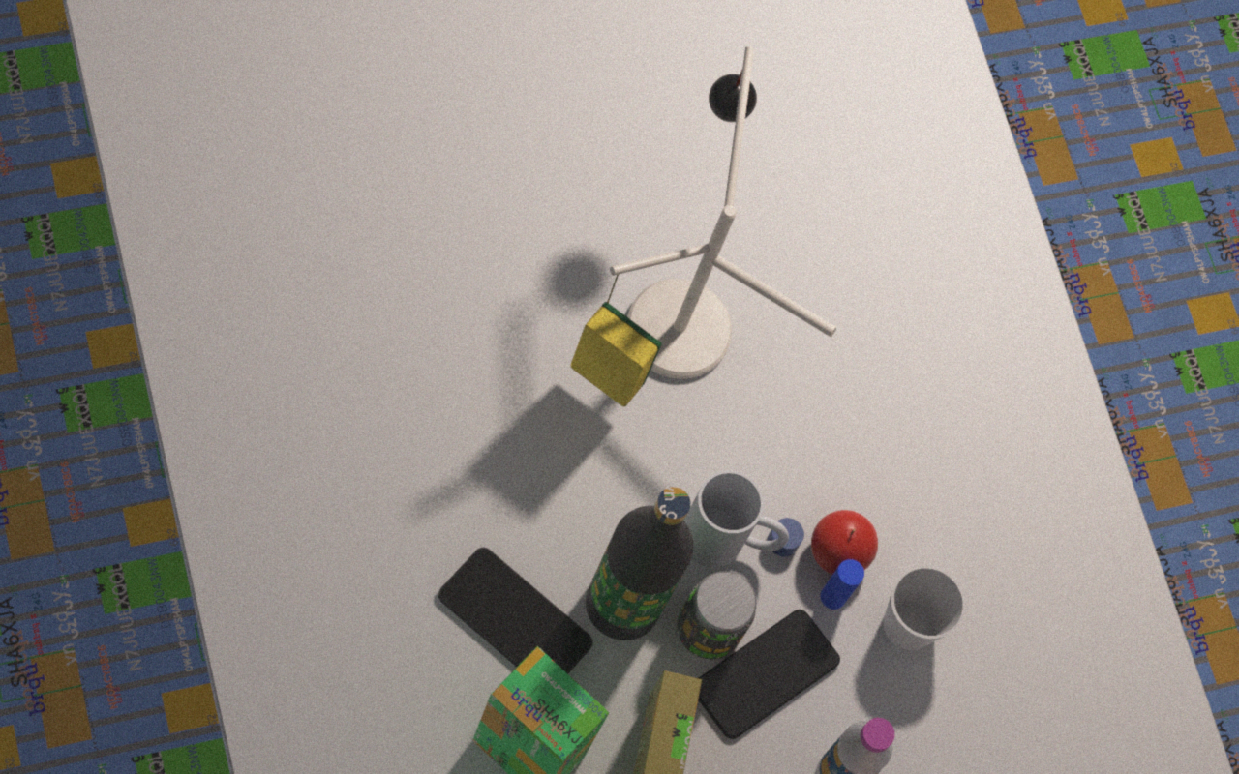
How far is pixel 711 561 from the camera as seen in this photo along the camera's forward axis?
266.8 centimetres

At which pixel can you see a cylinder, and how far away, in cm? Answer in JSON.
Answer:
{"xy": [794, 537], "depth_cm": 268.3}

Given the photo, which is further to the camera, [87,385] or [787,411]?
[87,385]

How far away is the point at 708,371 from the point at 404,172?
381mm

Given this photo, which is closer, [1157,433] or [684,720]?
[684,720]

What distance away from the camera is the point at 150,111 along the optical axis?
9.123ft

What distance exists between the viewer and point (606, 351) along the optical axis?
102.60 inches

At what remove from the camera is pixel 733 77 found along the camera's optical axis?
8.571 feet

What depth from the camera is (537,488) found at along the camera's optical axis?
8.821ft

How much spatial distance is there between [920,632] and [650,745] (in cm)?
33.6

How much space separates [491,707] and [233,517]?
13.98 inches

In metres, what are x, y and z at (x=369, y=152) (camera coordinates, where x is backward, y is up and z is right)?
(-2.801, 0.246, -0.262)

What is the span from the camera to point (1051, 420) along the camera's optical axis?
9.196 ft

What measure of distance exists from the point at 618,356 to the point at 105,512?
3.739 ft

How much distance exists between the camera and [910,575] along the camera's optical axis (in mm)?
2639

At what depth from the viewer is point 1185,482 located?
3.75 meters

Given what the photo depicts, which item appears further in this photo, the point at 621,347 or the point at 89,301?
the point at 89,301

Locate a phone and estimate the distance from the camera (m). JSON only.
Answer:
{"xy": [512, 612], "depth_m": 2.627}

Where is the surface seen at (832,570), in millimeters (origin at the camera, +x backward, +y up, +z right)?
(-2665, -183, 213)
